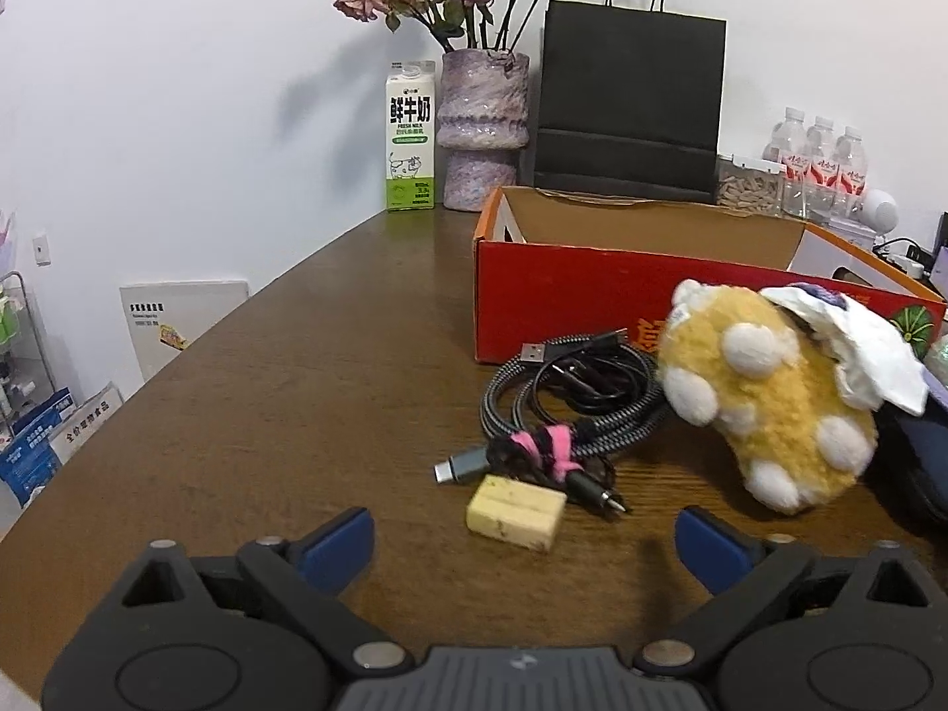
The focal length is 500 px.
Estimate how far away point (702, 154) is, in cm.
60.9
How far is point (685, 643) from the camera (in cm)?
6.2
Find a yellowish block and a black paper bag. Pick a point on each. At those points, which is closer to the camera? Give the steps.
Yellowish block: pixel (513, 512), depth ≈ 17.0 cm
Black paper bag: pixel (630, 82), depth ≈ 57.5 cm
Depths: 17.0 < 57.5
Closer: yellowish block
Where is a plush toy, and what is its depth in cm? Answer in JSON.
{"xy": [740, 366], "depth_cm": 16.1}
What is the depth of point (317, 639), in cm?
6.1
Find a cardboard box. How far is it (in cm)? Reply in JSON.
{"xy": [560, 264], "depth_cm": 23.4}
